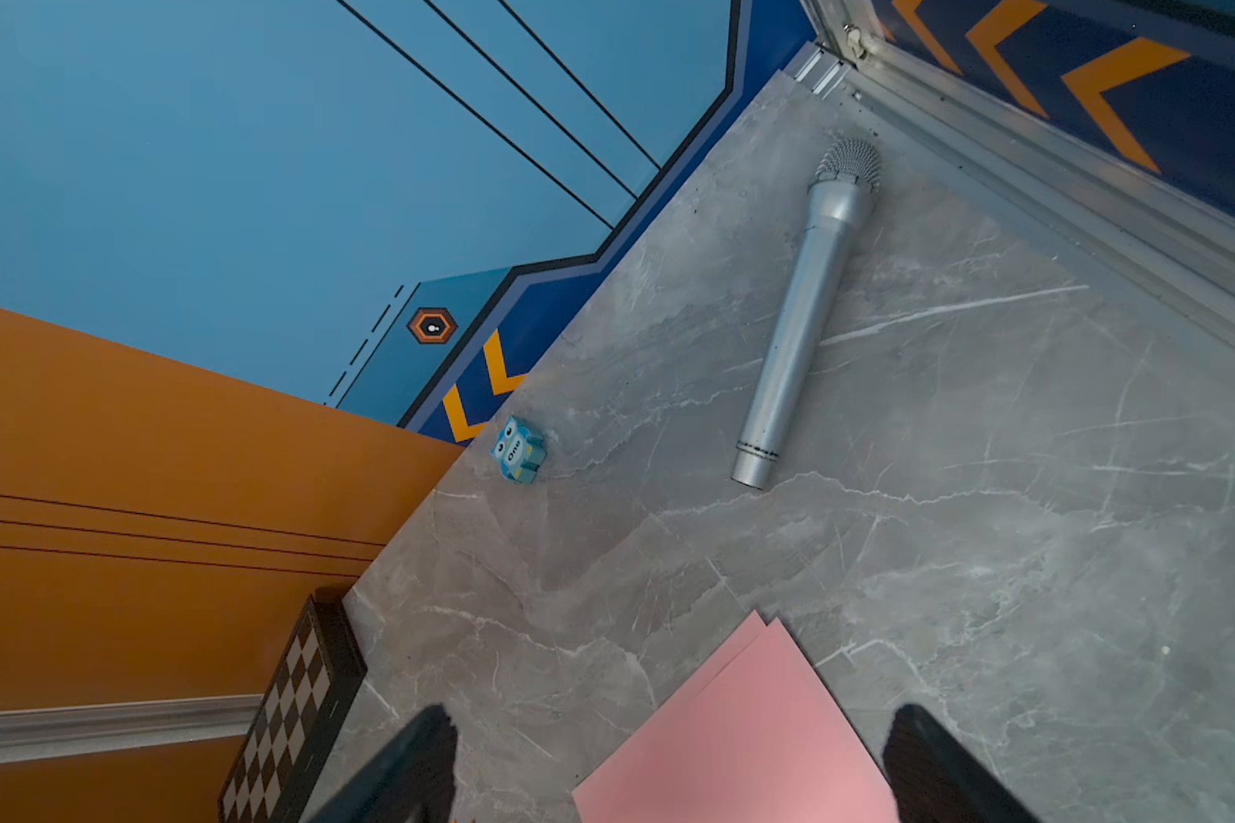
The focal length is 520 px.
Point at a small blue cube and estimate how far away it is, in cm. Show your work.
Location: (518, 451)
Edge pixels: (506, 478), (531, 427)
Apparent size = √((531 - 506)² + (478 - 427)²) = 57 px
Actual size ≈ 5.7 cm
Depth = focal length · actual size / apparent size = 520 · 5.7 / 57 = 52.0 cm
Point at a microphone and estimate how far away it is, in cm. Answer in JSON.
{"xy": [806, 319], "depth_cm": 36.5}
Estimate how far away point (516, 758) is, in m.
0.46
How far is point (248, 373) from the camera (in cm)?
50.1
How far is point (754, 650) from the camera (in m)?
0.35
